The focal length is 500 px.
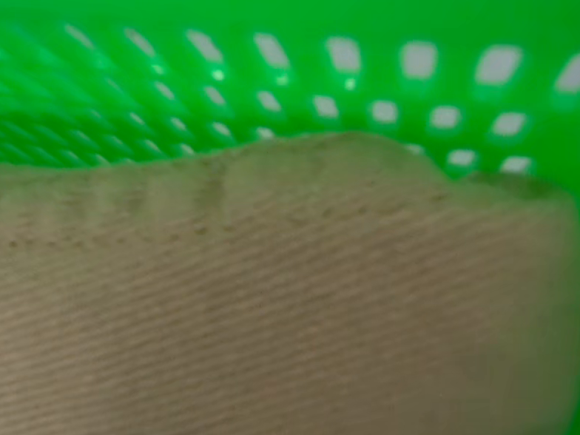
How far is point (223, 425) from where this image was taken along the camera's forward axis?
75 millimetres

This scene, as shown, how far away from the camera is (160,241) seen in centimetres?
7.9

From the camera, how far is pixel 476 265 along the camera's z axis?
70 millimetres

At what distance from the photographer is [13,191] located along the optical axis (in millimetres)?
87

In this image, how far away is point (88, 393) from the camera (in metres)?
0.080

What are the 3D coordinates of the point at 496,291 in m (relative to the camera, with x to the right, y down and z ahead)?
(0.030, 0.010, 0.070)

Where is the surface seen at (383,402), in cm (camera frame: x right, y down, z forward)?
(1.4, 2.6, 7.3)

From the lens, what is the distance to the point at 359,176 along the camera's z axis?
74 mm

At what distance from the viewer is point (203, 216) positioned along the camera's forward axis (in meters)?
0.079

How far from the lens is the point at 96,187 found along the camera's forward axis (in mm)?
87

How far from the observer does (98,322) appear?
3.15 inches

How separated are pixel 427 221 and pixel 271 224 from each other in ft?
0.076

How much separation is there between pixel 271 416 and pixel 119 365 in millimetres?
26

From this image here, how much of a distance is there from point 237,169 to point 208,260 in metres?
0.014

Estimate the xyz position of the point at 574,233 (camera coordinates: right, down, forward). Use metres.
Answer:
(0.041, 0.002, 0.070)

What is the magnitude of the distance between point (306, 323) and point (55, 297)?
41mm

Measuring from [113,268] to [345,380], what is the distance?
0.131ft
